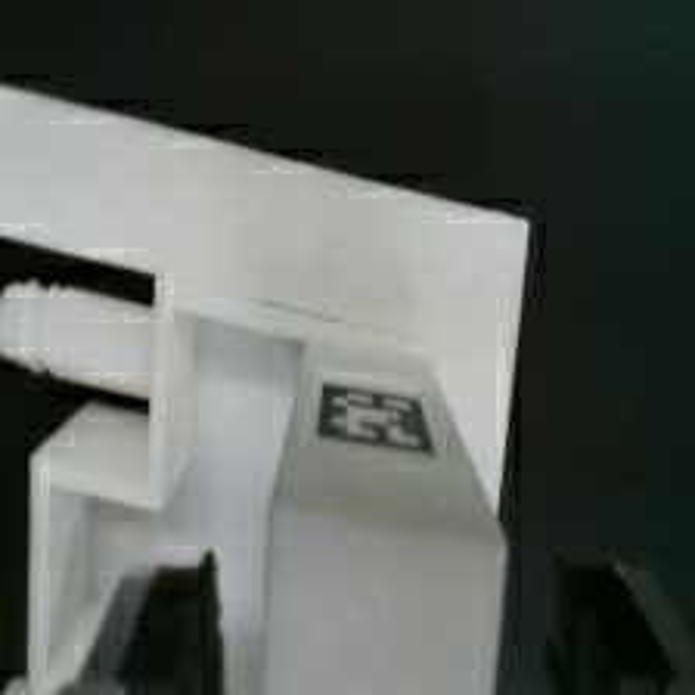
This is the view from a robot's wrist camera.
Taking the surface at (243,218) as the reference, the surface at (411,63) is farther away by 1.0 inches.
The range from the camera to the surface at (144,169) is 4.7 inches.
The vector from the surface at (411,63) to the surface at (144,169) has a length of 3.0 inches.
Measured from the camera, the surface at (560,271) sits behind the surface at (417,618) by 3.4 inches.
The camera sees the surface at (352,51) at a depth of 5.7 inches.
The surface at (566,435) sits 6.2 inches from the camera.
